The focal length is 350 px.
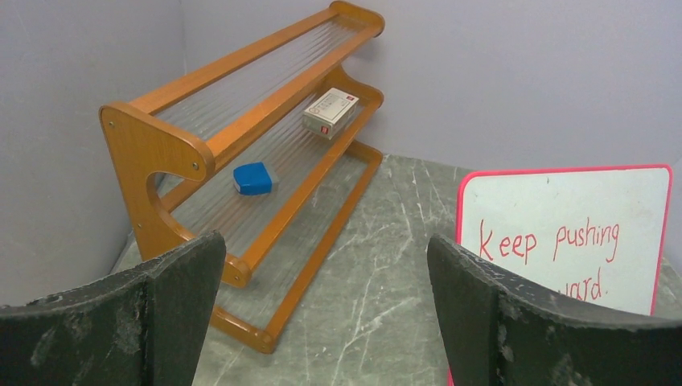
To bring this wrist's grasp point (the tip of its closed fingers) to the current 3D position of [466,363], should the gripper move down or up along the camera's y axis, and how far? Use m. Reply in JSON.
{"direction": "down", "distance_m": 0.032}

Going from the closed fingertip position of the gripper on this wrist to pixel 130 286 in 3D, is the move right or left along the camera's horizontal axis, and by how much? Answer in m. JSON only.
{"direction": "left", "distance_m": 0.045}

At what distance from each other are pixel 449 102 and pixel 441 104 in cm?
1.8

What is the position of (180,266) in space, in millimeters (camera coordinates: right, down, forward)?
(-49, 22, 105)

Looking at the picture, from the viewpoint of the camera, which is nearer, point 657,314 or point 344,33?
point 344,33

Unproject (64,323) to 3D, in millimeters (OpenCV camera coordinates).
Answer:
(-49, 23, 61)

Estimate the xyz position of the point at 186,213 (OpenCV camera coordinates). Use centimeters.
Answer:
(-18.5, 2.2, 41.9)

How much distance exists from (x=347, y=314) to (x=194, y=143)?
0.365m

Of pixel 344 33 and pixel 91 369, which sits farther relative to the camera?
pixel 344 33

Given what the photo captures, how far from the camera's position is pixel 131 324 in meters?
0.081

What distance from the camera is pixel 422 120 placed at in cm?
79.9

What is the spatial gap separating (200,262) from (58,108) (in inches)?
14.80

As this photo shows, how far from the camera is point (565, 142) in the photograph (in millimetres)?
830

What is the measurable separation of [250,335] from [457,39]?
637 mm

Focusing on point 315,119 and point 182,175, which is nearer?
point 182,175

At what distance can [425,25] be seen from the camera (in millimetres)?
657

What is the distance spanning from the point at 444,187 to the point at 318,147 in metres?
0.381

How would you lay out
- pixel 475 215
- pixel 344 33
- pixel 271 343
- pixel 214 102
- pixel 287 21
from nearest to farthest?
pixel 214 102, pixel 475 215, pixel 271 343, pixel 344 33, pixel 287 21

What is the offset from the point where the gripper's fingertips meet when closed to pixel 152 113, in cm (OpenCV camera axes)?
(-16.3, -9.1, 16.2)

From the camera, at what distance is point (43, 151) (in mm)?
359

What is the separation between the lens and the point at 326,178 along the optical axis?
742 millimetres

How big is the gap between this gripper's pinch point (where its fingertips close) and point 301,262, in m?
0.445

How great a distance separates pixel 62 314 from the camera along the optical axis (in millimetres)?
62

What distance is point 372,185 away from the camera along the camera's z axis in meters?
0.760

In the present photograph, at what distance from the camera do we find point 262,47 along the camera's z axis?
45.4cm

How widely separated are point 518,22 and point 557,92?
192mm

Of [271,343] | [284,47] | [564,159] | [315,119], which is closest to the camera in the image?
[271,343]
